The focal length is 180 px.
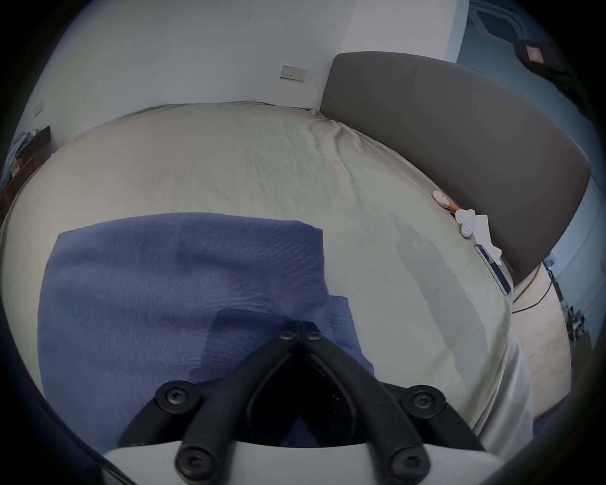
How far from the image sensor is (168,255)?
0.091m

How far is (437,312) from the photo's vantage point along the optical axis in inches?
6.29

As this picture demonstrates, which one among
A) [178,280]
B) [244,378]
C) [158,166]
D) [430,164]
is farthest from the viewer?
[430,164]

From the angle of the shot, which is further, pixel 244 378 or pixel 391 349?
pixel 391 349

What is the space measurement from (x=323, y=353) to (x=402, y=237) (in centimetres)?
21.8

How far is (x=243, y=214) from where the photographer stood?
18.5 centimetres

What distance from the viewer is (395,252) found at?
0.207 metres

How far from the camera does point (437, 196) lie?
0.394 m

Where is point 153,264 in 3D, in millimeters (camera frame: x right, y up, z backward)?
(-93, -13, -86)

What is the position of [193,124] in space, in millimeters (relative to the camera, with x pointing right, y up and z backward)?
(-331, 360, -399)

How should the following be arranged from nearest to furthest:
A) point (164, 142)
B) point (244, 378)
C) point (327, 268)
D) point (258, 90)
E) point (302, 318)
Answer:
point (244, 378) → point (302, 318) → point (327, 268) → point (164, 142) → point (258, 90)

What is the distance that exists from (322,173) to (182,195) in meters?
0.226

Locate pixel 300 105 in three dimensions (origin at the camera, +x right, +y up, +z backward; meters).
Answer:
(-0.022, 1.000, -1.056)

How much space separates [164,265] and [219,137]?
374 mm

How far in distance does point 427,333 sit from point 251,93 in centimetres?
139.3

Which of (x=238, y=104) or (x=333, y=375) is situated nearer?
(x=333, y=375)

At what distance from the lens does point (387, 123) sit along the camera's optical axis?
0.634 metres

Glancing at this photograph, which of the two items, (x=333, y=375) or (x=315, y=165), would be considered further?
(x=315, y=165)

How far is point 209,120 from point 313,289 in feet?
2.092

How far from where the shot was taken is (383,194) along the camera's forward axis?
0.312 metres

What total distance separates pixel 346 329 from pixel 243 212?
0.153 metres

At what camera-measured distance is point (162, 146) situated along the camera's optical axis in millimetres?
269

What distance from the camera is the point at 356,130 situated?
813mm
